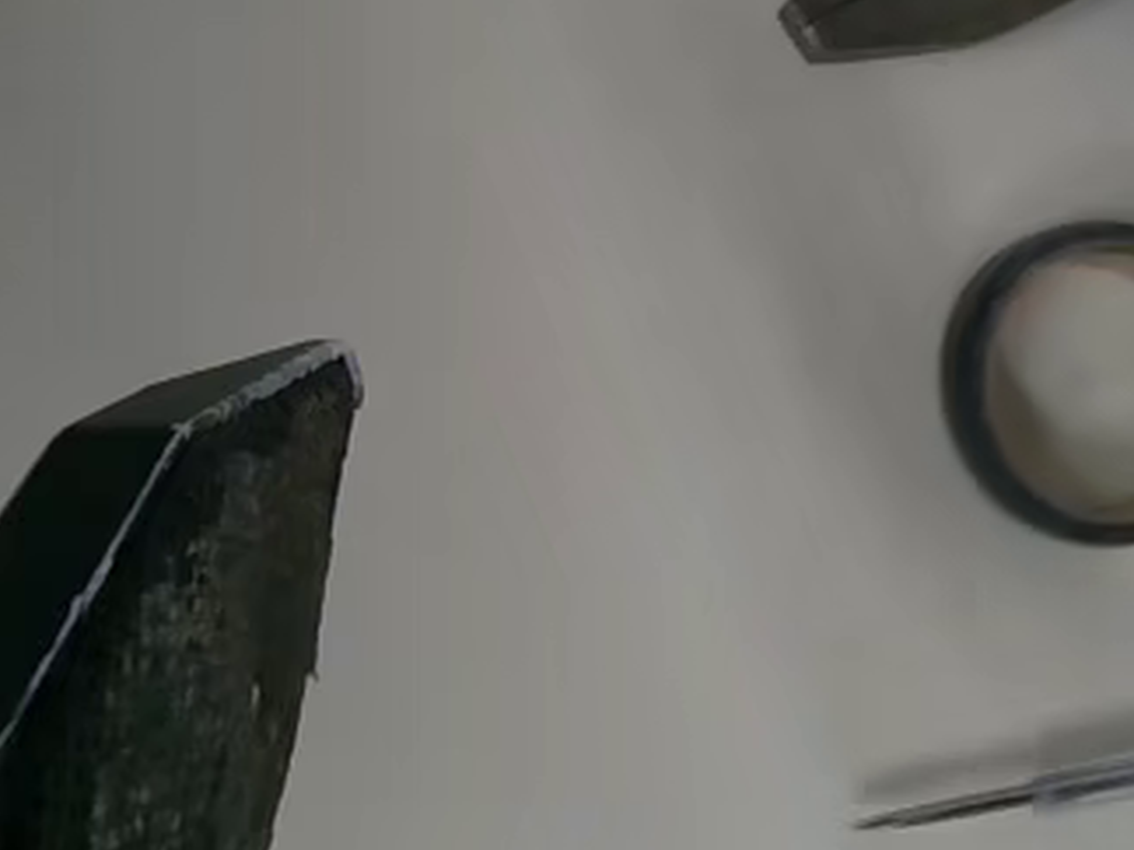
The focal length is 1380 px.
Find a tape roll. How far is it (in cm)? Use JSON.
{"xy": [1020, 459], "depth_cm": 18.5}
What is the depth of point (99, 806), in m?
0.061
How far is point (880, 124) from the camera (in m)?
0.187
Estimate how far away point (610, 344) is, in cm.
18.1
